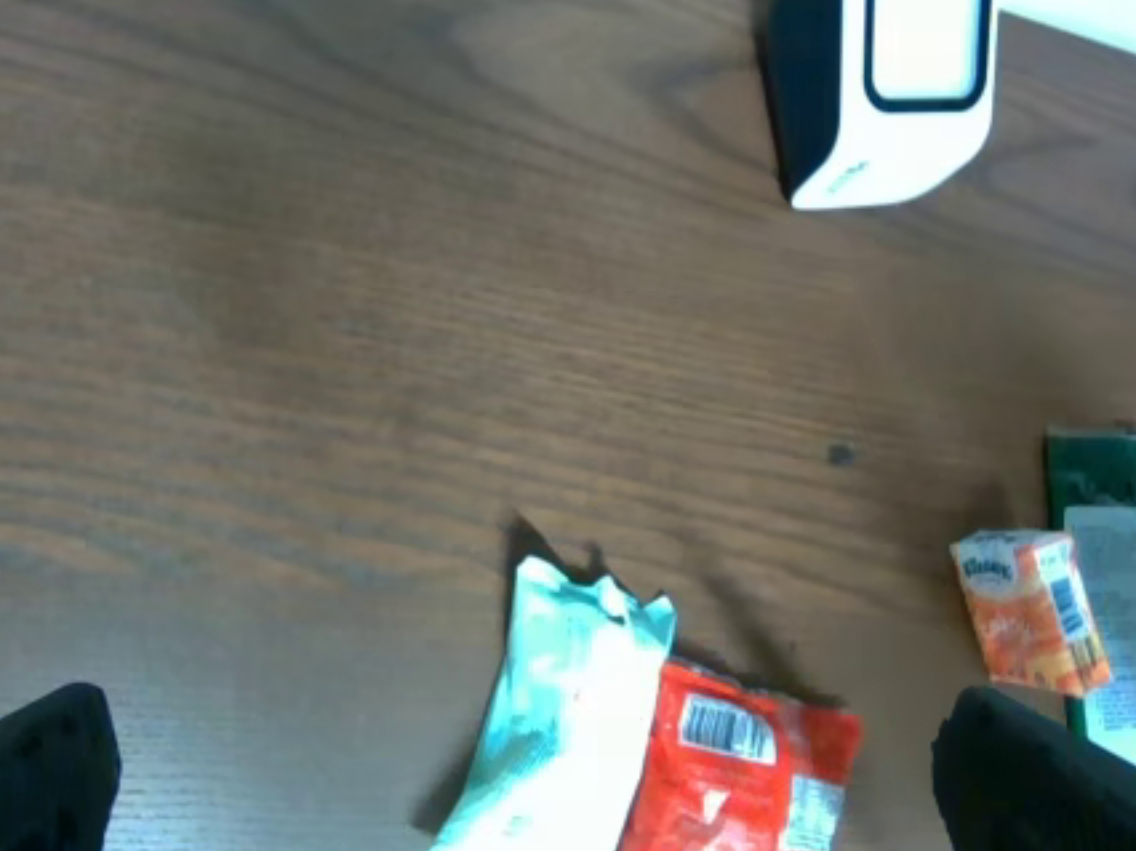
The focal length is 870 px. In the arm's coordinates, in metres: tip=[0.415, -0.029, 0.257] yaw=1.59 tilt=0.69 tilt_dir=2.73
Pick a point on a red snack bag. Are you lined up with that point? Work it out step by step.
Red snack bag: at (745, 772)
Where the gripper would land if lowered vertically: (293, 611)
Offset right in the picture ≈ 0.183 m
Offset up in the picture ≈ -0.065 m
Picture right, in the arm's axes = (cos(yaw), sin(yaw)) = (cos(1.59), sin(1.59)) = (-0.019, 1.000)
Picture up, in the arm's axes = (-sin(yaw), cos(yaw)) = (-1.000, -0.019)
Move = offset right × picture right + offset up × picture up = 0.183 × (-0.019, 1.000) + (-0.065) × (-1.000, -0.019) = (0.062, 0.184) m
Target = tip + move = (0.415, -0.029) + (0.062, 0.184) = (0.477, 0.155) m
Distance to move = √(0.062² + 0.184²) = 0.194 m
Lined up (within 0.02 m)? 0.194 ≥ 0.02, so no
